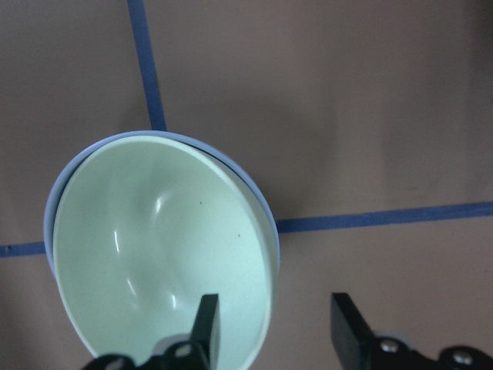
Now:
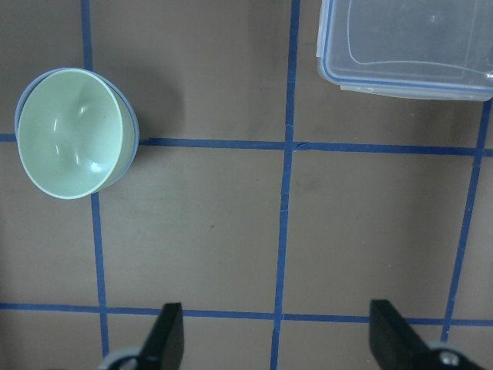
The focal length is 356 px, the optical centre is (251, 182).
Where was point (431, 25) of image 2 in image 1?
out of view
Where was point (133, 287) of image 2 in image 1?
out of view
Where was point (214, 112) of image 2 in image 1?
[398, 161]
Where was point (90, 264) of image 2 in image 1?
out of view
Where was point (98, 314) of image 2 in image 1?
out of view
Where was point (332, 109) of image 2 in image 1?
out of view
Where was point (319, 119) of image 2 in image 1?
out of view
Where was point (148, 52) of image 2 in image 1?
[260, 68]
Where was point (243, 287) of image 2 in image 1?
out of view
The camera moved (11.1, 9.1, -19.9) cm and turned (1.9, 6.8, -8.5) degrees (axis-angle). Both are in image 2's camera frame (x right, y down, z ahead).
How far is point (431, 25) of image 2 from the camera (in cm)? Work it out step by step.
In image 1: out of view, so can't triangulate
Estimated depth ≈ 34.8 cm
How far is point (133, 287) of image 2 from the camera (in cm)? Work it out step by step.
In image 1: out of view, so can't triangulate
Estimated depth ≈ 48.8 cm
